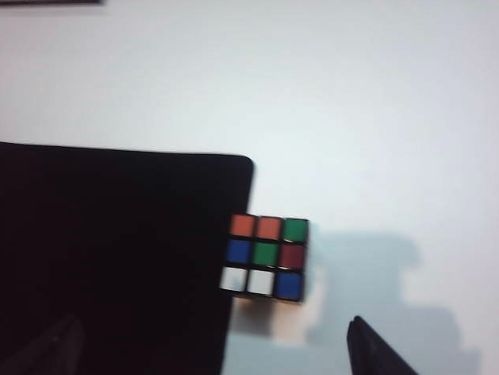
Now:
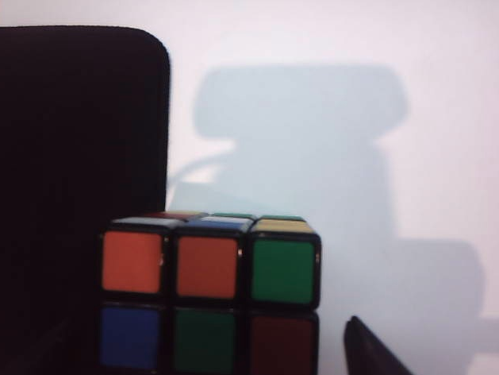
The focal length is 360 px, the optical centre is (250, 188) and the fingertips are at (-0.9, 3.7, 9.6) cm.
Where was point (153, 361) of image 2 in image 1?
[245, 260]
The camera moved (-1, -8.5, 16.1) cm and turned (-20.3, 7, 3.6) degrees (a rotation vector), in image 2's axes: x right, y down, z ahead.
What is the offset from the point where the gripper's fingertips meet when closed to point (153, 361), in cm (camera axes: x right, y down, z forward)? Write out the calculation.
Same point in image 1: (245, 260)
Lens distortion: small
Corrected for the turn = (245, 260) rotated by (20.3, -7, -3.6) degrees = (201, 133)
Parallax in y = 133 − 361 = -228 px
Pixels from centre = 133 − 188 = -55 px
Depth = (focal length × move down − pixels from centre × move ahead) / parallax = (360 × (-8.5) − (-55) × 16.1) / (-228) = (-3060 − (-885.5)) / (-228) = -2174.5 / (-228) = 9.5 cm
Right of the camera = (x − centre x) × depth / focal length = (153 − 250) × 9.5 / 360 = -2.6 cm
Down from the camera = (y − centre y) × depth / focal length = (361 − 188) × 9.5 / 360 = 4.6 cm
From the fingertips = (right, down, depth) − fingertips = (-2.6, 4.6, 9.5) − (-0.9, 3.7, 9.6) = (-1.7, 0.9, -0.1) cm
Would closing now pinch that exact spot? yes
